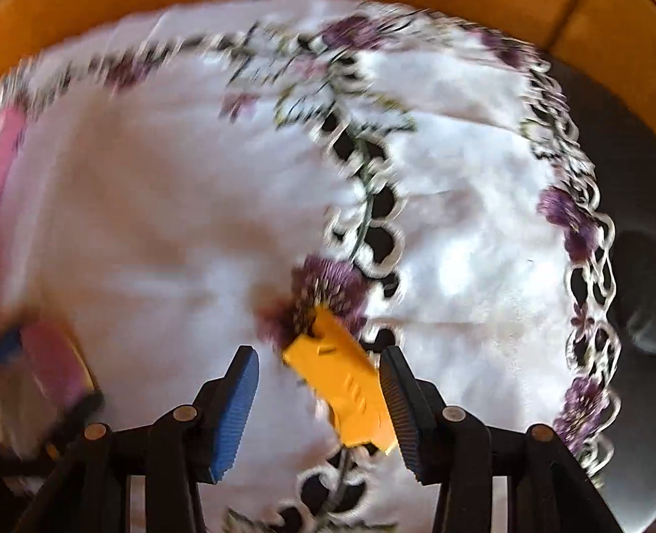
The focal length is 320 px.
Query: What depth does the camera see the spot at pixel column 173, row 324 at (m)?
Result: 0.154 m
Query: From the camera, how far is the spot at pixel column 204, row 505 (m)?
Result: 0.125 m
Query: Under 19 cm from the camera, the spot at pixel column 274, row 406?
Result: yes
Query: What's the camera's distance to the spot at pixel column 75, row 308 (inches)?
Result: 6.0 in
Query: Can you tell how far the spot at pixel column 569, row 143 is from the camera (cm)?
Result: 19.5 cm
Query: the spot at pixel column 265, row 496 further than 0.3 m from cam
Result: no
